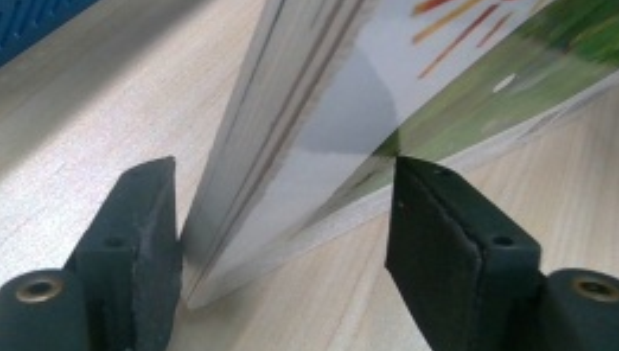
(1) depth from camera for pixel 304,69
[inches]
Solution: 2.4
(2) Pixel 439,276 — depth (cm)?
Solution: 8.3
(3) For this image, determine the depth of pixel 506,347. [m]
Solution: 0.076
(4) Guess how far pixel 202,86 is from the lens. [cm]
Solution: 15.8
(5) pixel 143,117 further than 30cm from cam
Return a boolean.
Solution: False
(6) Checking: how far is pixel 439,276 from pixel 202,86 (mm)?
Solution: 102
